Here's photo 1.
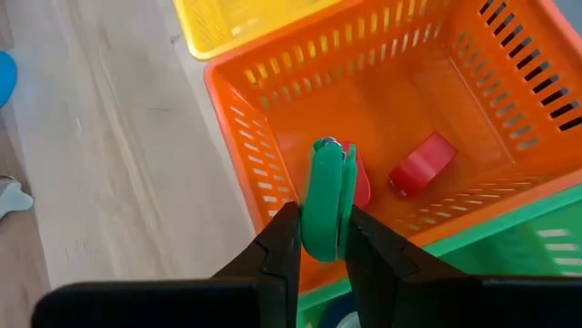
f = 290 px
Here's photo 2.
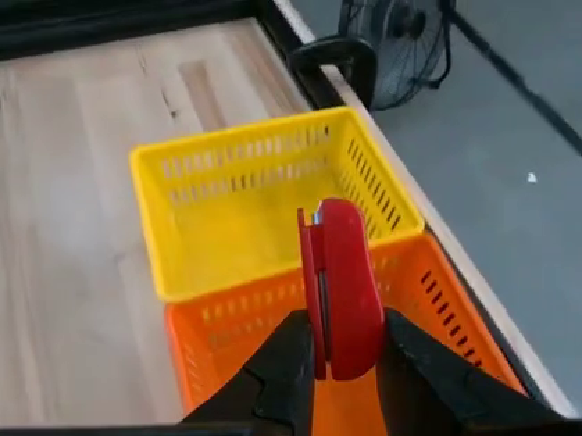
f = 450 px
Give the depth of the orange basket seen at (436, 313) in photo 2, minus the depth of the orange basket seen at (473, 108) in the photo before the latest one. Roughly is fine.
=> 3 inches.
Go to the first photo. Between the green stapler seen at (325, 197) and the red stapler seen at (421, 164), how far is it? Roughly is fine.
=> 3 inches.
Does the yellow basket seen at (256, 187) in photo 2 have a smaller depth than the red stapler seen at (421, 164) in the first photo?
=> No.
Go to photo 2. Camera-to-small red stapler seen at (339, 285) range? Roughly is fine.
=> 4 inches.
